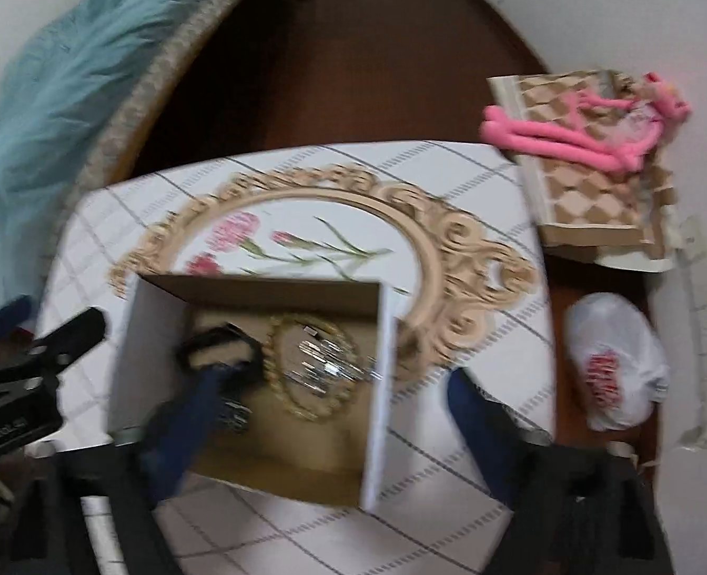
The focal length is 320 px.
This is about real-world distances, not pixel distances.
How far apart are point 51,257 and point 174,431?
0.478 m

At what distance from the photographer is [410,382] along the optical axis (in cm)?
21.5

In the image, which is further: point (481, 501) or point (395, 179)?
point (395, 179)

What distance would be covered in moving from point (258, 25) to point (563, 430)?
212.2 cm

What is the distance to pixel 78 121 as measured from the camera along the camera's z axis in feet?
1.073

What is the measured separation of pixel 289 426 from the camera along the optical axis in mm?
213

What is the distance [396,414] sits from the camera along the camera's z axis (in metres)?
0.209

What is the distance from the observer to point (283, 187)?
0.937 ft

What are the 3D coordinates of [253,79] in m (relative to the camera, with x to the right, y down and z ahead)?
(-0.389, -0.839, 1.067)

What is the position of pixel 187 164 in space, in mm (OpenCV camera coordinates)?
(-556, -419, 939)

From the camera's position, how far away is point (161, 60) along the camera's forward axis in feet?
1.620

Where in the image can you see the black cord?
(221, 346)

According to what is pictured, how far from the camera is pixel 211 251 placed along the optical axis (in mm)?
273

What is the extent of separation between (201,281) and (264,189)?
12.9cm

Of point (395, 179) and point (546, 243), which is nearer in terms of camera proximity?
point (395, 179)

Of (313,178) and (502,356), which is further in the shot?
(313,178)

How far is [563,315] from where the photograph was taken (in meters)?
0.620

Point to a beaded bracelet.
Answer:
(307, 372)

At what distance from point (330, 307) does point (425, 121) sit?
86.0 cm
